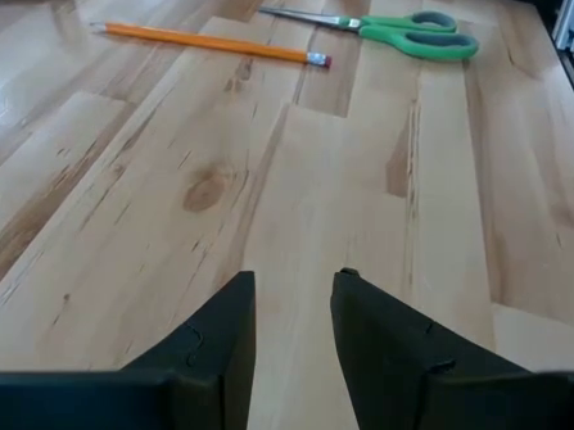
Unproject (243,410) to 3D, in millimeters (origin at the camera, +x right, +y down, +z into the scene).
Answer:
(-9, 38, 81)

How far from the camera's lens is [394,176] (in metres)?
0.255

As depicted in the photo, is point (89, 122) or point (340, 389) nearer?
point (340, 389)

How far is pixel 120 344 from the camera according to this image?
0.532ft

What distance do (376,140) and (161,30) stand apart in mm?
191

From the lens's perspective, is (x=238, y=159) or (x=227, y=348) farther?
(x=238, y=159)

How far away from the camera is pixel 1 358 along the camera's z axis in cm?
15.1

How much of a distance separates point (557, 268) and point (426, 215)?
72 millimetres

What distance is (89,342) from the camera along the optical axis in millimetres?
161

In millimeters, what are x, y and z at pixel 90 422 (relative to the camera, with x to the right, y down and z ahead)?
(-17, 18, 35)

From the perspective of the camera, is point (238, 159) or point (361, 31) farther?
point (361, 31)

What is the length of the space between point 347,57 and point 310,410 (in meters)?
0.276

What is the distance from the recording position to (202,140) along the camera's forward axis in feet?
0.818

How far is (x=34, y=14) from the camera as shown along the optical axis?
31.5cm

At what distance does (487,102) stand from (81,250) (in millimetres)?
303

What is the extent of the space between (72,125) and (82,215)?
0.239ft

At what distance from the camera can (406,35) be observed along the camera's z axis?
361 mm

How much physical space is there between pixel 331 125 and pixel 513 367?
23.1 centimetres

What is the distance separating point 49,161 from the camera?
0.720 ft

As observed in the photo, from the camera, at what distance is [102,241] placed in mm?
192

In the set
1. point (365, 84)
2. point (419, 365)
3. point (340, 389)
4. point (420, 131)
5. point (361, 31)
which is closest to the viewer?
point (419, 365)

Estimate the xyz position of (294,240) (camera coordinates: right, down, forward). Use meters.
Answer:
(0.003, 0.013, 0.211)

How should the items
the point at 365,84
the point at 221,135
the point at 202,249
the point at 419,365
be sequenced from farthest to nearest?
the point at 365,84 > the point at 221,135 > the point at 202,249 > the point at 419,365
